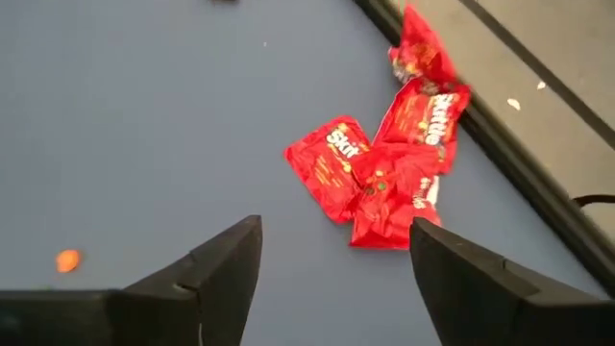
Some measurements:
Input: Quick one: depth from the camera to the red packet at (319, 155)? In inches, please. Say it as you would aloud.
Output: eleven inches
